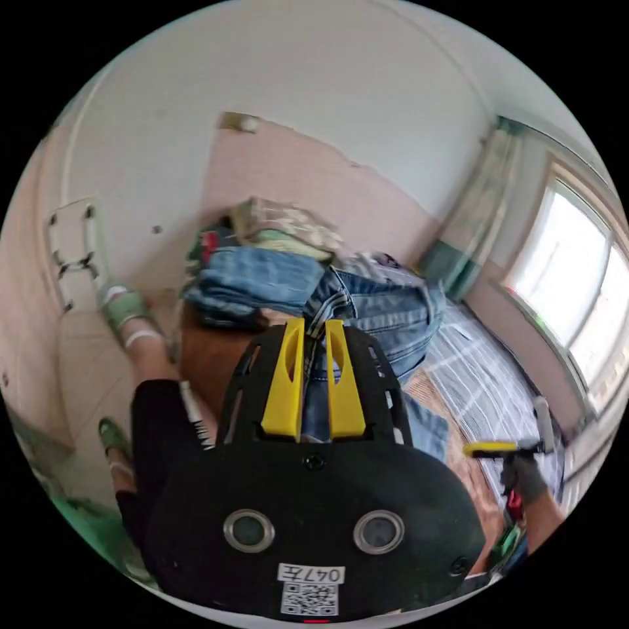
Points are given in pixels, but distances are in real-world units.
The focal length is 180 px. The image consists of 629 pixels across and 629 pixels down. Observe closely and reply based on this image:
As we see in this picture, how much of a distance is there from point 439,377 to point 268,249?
1.175 m

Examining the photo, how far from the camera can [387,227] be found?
81.21 inches

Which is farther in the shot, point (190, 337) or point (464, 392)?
point (464, 392)

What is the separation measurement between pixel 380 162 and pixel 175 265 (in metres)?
2.303

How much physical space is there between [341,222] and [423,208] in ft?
4.387

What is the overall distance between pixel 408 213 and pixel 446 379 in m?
2.131

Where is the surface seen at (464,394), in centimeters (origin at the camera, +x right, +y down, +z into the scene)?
(88.0, 44.0, 84.6)

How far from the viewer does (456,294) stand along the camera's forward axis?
7.663ft

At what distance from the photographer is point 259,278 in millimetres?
712

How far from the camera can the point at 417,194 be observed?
6.074 feet

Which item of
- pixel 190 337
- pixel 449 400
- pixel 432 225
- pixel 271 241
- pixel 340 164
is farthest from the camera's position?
pixel 432 225

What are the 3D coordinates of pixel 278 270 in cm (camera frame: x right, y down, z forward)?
(-18.8, -24.1, 85.8)

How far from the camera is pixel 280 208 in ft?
3.807

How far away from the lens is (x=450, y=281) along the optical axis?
2.320m

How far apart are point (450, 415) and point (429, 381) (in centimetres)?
20.9

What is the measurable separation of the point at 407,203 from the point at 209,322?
2.508m

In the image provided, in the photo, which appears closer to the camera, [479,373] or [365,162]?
[479,373]

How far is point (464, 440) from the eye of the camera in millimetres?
608

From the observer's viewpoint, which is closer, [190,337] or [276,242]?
[190,337]

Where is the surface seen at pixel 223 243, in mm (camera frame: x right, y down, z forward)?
(-648, -526, 1102)

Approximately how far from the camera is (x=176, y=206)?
1.082 meters

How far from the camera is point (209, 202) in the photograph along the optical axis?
1193mm

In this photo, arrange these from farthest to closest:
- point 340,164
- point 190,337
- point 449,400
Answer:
point 340,164 → point 449,400 → point 190,337
